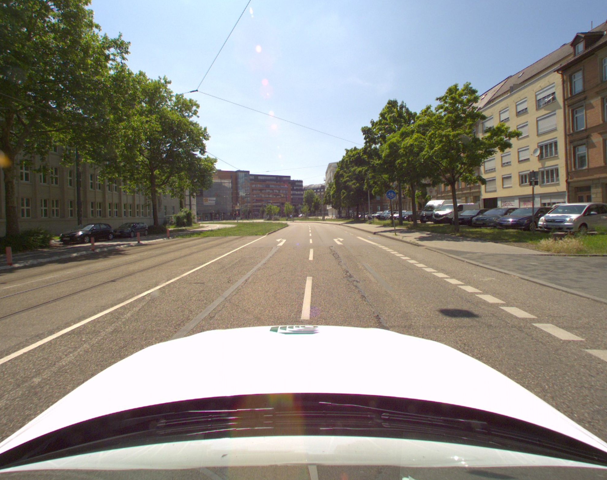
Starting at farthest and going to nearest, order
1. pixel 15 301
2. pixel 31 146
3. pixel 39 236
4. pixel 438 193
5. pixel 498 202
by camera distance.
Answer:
1. pixel 438 193
2. pixel 498 202
3. pixel 31 146
4. pixel 39 236
5. pixel 15 301

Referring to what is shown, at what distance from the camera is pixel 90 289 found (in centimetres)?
635

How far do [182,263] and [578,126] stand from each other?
122 feet

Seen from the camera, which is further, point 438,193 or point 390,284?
point 438,193

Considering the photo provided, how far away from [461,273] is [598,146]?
3002 cm

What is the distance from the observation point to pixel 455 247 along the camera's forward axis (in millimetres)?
12585

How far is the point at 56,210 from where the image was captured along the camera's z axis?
1221 inches

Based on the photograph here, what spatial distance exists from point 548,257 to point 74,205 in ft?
137

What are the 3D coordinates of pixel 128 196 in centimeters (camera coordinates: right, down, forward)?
(-2664, -656, 4327)

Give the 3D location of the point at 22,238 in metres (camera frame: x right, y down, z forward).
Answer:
(-16.87, -0.11, 16.98)

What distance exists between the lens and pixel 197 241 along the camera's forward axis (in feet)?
62.0

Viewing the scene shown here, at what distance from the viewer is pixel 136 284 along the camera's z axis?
6773mm

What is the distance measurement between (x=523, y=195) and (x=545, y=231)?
2467 centimetres

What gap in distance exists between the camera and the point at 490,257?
10.0 meters

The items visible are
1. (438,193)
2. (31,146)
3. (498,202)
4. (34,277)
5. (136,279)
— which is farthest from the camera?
(438,193)

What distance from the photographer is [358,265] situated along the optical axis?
885cm

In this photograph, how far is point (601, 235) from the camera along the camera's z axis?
44.1 ft

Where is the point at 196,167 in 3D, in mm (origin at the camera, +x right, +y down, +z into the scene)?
(-12608, -8407, 33429)

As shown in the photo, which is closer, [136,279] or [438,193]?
[136,279]

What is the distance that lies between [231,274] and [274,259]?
2.59 meters

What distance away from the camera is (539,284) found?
21.7ft

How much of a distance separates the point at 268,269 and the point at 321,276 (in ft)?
5.53

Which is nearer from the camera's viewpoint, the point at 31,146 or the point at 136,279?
the point at 136,279
